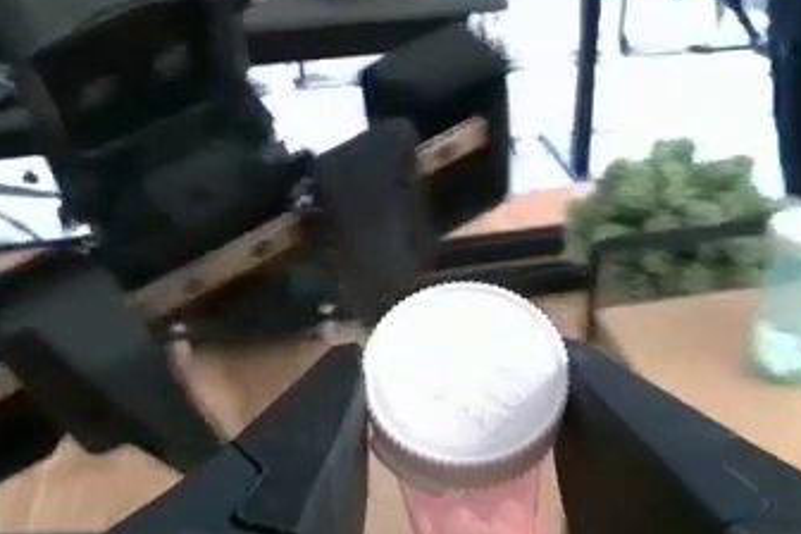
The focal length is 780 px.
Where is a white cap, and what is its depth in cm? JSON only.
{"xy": [463, 361], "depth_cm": 9.9}
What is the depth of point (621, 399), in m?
0.085
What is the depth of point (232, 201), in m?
0.197
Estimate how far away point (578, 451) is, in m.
0.089
